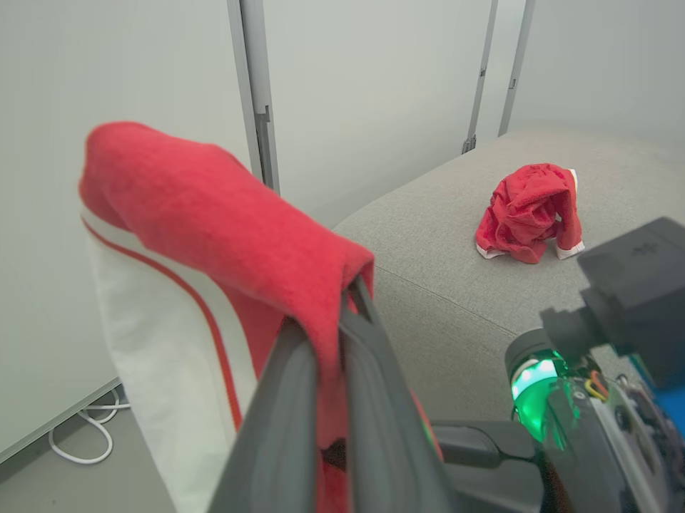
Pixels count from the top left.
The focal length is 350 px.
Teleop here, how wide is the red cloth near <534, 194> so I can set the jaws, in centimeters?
12.3 centimetres.
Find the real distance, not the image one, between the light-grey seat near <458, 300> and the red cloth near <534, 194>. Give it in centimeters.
16.1 centimetres.
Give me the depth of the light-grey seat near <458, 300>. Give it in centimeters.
44.9 centimetres.
